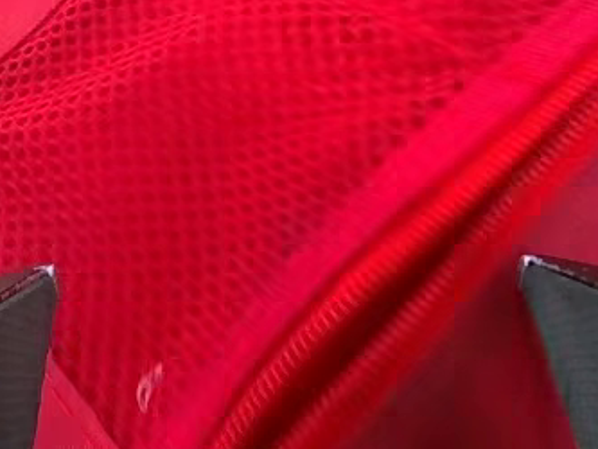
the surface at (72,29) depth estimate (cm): 15
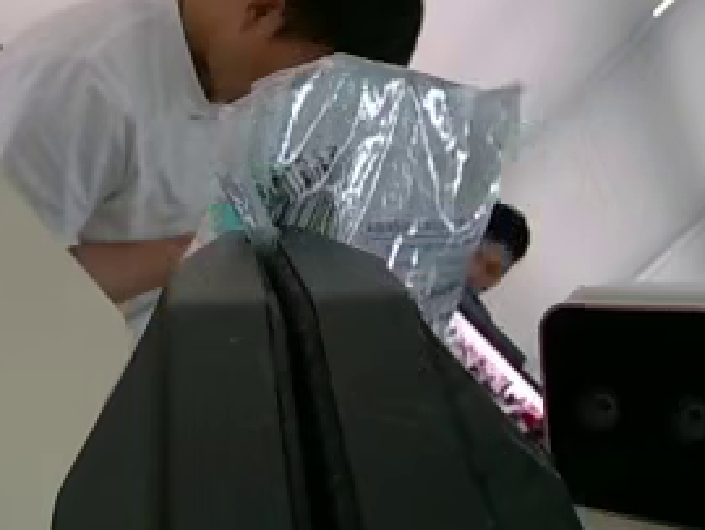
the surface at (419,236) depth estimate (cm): 12
